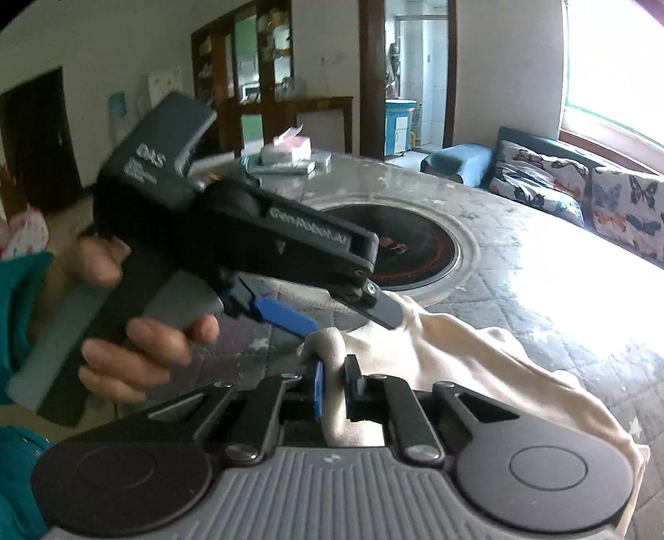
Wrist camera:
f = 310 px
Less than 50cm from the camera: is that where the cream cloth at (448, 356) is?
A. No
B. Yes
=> B
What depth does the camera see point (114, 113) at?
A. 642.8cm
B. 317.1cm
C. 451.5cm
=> B
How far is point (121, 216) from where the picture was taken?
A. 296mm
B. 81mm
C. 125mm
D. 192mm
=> C
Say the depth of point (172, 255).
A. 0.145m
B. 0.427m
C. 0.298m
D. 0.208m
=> A
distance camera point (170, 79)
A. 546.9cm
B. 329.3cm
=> B
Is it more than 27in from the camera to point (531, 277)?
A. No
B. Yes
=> A
